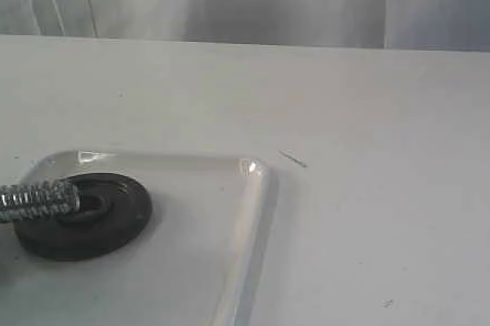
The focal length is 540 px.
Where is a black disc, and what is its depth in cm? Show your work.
Pixel: (113, 215)
Opposite edges: (43, 257), (134, 180)
Size in the image = √((134 - 43)² + (257 - 180)²) = 119 px
Actual size ≈ 8.3 cm
Depth = focal length · actual size / size in the image = 540 · 8.3 / 119 = 37.7 cm
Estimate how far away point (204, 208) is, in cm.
39.6
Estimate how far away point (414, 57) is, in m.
0.610
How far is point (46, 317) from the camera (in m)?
0.316
